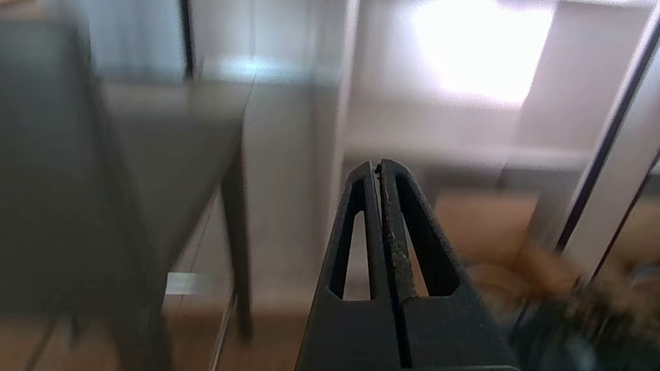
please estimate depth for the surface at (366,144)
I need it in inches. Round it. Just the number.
33
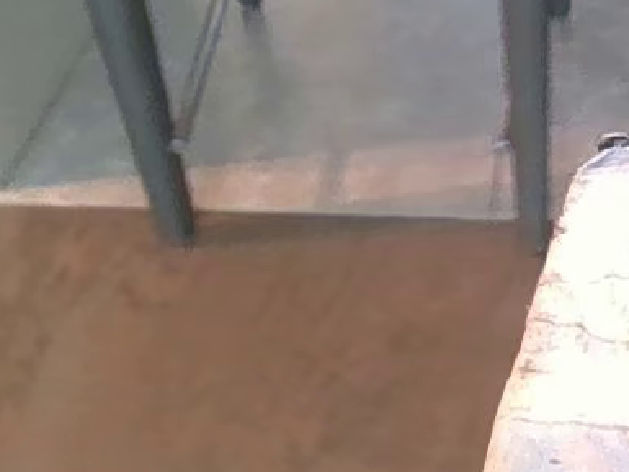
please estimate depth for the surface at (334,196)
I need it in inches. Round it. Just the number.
44
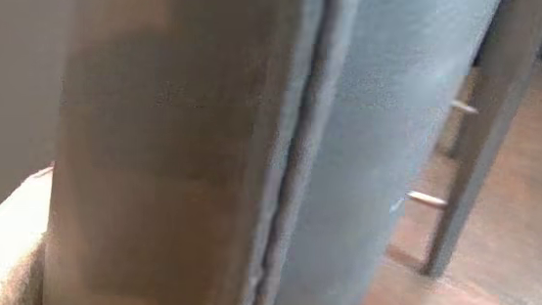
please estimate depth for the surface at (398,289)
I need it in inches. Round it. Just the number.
41
